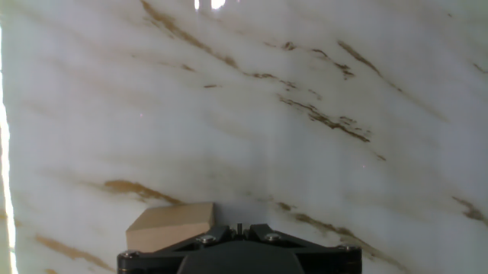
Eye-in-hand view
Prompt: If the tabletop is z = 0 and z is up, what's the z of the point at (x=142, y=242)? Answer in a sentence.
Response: It's 5.8cm up.

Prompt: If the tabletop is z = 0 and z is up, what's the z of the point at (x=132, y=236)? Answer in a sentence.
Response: It's 5.7cm up.

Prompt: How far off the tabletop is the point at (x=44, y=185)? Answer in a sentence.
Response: Its height is 0.0cm.

